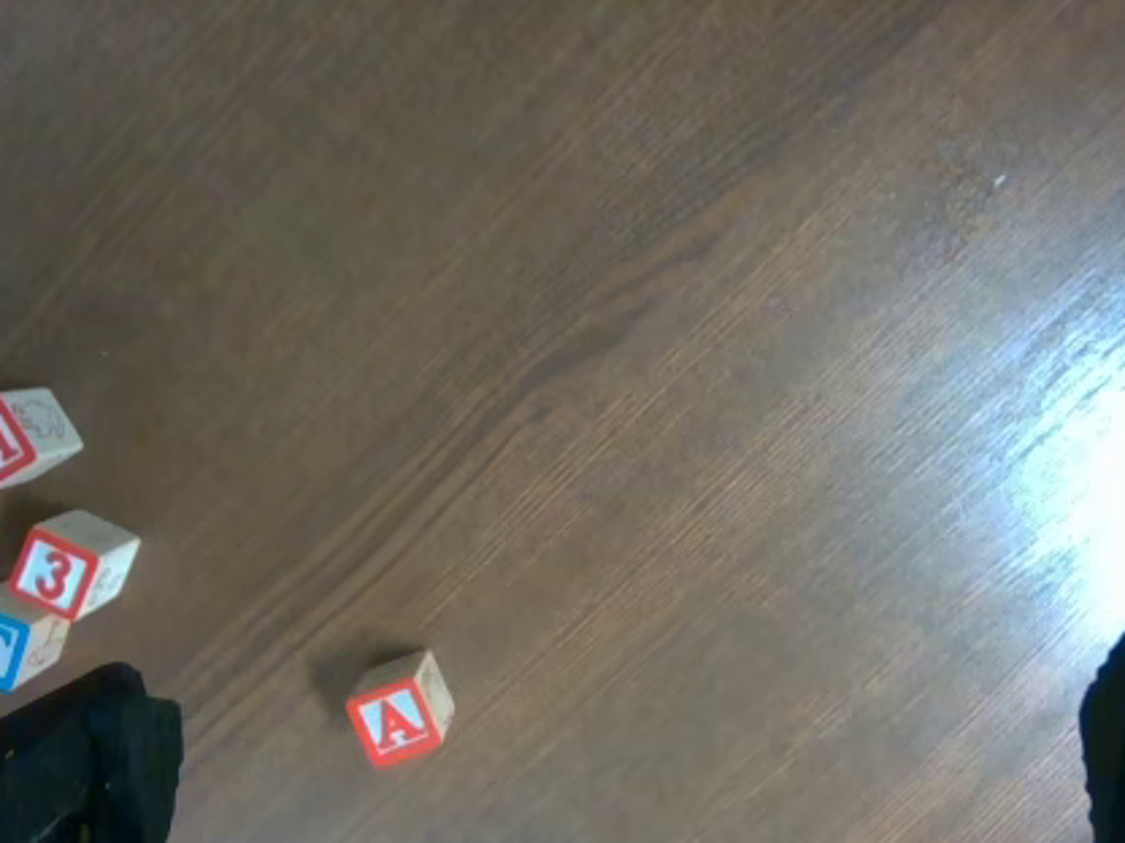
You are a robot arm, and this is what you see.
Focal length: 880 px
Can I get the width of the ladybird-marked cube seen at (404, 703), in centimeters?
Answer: About 4 centimeters across.
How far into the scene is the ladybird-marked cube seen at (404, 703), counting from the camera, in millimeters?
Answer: Its depth is about 346 millimeters.
